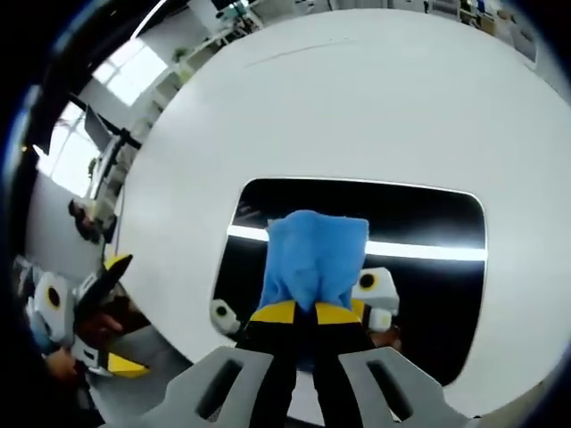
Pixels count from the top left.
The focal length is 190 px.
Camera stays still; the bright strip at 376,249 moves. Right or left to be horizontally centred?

Left

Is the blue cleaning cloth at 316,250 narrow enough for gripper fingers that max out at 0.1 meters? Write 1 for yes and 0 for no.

1

